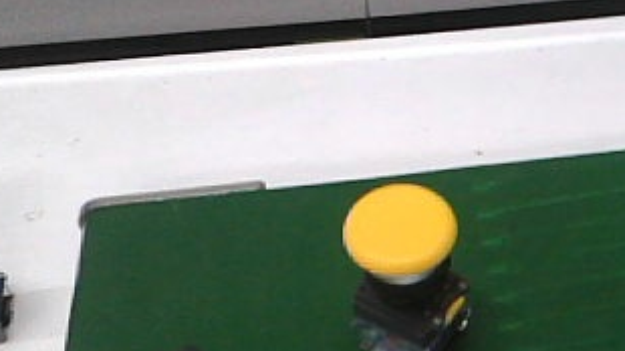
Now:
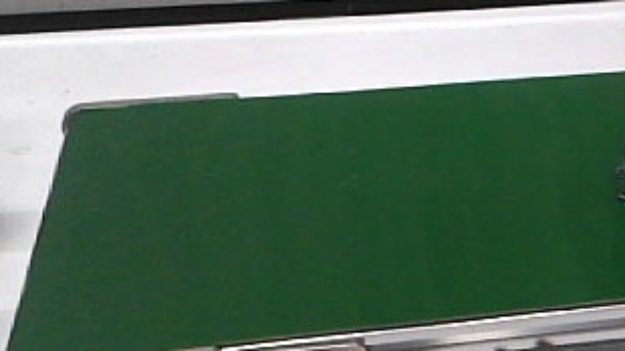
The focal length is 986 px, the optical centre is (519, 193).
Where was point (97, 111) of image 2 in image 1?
[111, 209]
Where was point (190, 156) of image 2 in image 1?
[217, 263]
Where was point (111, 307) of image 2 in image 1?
out of view
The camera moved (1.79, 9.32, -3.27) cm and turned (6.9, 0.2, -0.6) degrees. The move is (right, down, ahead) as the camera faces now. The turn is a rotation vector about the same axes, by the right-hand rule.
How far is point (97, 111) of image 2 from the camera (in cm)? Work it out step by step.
Same point in image 1: (111, 209)
Lens distortion: small
Without the rotation = (111, 209) rotated by (-6.9, -0.2, 0.6) degrees = (102, 324)
Parallax in y = 324 - 111 = 213 px
Pixels from centre = 324 - 193 = 131 px
Depth = (focal length * move down - pixels from centre * move ahead) / parallax = (986 * 9.32 - 131 * (-3.27)) / 213 = (9189.52 - (-428.37)) / 213 = 9617.89 / 213 = 45.2 cm
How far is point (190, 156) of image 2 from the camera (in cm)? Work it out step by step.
Same point in image 1: (217, 263)
Lens distortion: small
Without the rotation = (217, 263) rotated by (-6.9, -0.2, 0.6) degrees = (207, 381)
Parallax in y = 381 - 156 = 225 px
Pixels from centre = 381 - 193 = 188 px
Depth = (focal length * move down - pixels from centre * move ahead) / parallax = (986 * 9.32 - 188 * (-3.27)) / 225 = (9189.52 - (-614.76)) / 225 = 9804.28 / 225 = 43.6 cm
